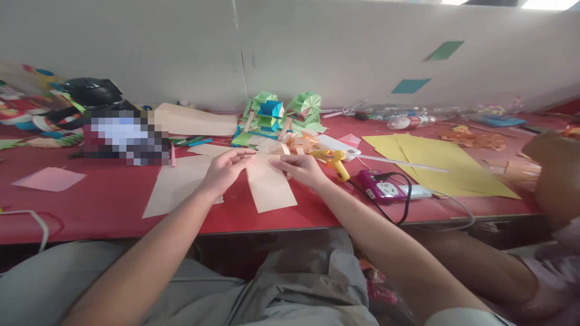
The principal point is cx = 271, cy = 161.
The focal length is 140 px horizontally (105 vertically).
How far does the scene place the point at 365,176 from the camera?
34.4 cm

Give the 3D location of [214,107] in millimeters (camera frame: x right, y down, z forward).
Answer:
(-251, -314, 621)

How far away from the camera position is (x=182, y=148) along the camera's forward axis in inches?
17.76

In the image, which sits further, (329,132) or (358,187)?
(329,132)

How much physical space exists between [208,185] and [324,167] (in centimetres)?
28.8

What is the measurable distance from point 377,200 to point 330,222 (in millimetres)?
124

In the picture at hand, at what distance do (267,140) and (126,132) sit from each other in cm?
34.8

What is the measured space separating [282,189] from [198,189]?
144 mm

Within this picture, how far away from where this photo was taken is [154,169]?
1.217ft

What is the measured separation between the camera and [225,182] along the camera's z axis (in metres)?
0.25

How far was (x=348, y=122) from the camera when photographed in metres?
0.61

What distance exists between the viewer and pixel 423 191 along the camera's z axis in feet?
1.04

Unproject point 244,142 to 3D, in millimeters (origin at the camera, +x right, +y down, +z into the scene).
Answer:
(-90, -84, 461)

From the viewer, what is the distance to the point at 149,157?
0.37m

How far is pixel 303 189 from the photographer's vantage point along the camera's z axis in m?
0.32

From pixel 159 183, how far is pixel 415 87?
0.98 metres

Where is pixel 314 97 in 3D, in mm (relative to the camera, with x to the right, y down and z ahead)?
(150, -305, 509)

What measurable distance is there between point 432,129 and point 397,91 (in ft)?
0.82

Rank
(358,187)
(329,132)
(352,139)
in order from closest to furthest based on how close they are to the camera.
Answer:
(358,187)
(352,139)
(329,132)

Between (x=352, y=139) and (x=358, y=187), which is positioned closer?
(x=358, y=187)

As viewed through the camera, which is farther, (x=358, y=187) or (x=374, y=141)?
(x=374, y=141)

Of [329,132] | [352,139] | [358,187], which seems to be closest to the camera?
[358,187]

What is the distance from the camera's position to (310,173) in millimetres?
269
